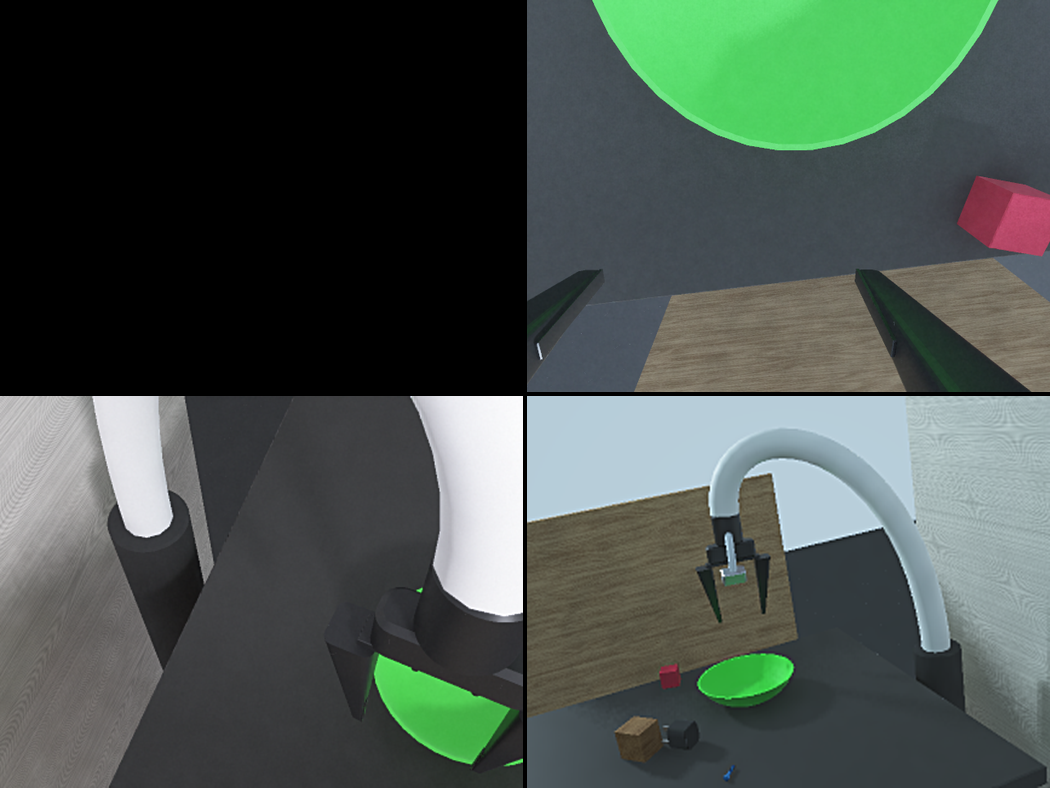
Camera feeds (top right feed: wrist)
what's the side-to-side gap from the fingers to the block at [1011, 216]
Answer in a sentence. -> Compared with the fingertips, the block at [1011, 216] sits off to the side by 149 mm to the right.
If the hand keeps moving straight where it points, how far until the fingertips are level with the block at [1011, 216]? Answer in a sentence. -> The remaining forward travel before the fingers are even with the block at [1011, 216] is 78 mm.
